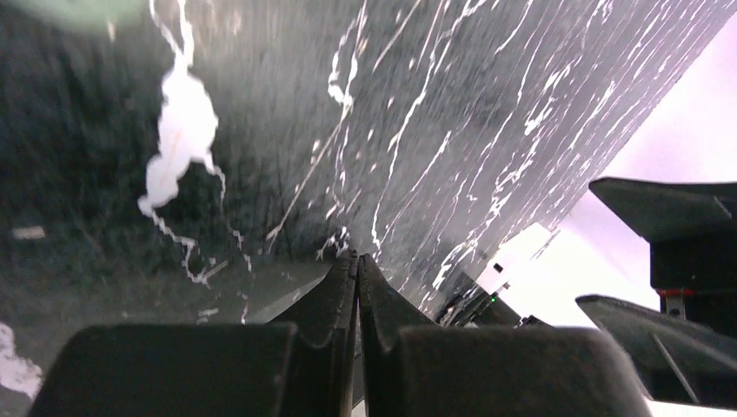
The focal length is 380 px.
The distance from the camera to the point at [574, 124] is 10.7 inches.
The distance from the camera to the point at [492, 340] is 1.3 inches.
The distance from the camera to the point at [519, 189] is 11.3 inches.
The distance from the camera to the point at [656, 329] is 7.6 inches.
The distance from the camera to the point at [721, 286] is 8.7 inches.
